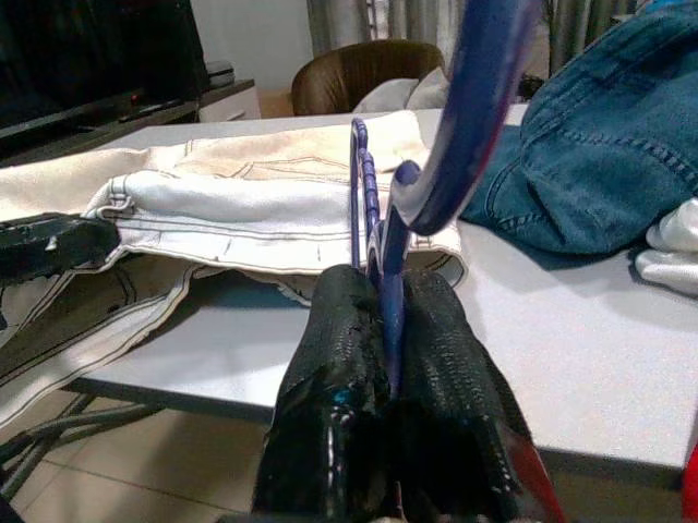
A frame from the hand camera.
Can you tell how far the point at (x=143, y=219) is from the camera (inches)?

11.0 in, roughly.

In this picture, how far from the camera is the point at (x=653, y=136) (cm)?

Around 29.1 cm.

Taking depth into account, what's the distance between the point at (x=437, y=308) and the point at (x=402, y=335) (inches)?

0.3 in or so.

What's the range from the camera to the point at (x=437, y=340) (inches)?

It's 2.6 in away.

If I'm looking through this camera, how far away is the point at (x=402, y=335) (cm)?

About 7.2 cm from the camera.

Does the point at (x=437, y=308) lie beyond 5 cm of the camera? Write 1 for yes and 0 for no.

1

